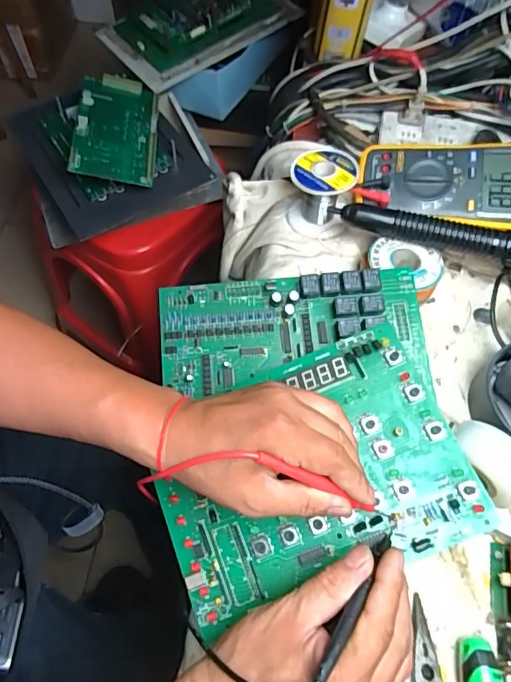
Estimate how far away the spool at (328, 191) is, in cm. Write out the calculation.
Endpoints: (322, 145), (322, 229)
True size ≈ 8.6 cm
Apparent size = 229 - 145 = 84 px
Focal length ≈ 500 px
Distance from the camera = focal length × true size / apparent size = 500 × 8.6 / 84 = 51.2 cm
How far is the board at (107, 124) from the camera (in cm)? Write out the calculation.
Endpoints: (112, 75), (112, 182)
True size ≈ 15.9 cm
Apparent size = 182 - 75 = 107 px
Distance from the camera = focal length × true size / apparent size = 500 × 15.9 / 107 = 74.3 cm
